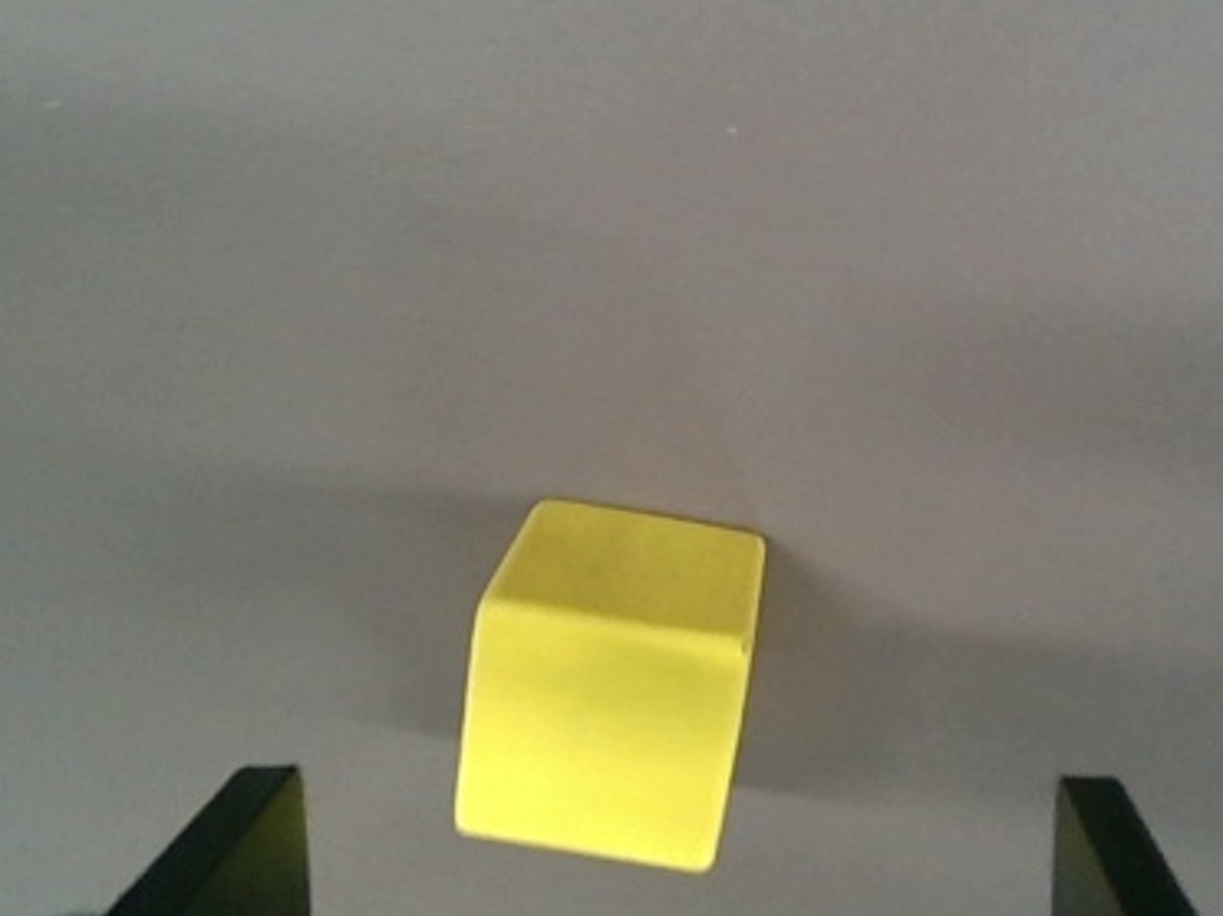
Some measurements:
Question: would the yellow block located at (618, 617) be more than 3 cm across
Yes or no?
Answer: yes

